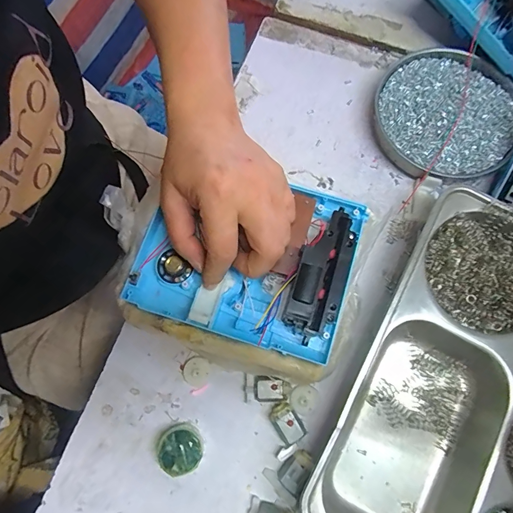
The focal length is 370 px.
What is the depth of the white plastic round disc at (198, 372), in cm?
30.4
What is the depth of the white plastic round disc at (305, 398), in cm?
29.4
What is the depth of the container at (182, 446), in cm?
28.4
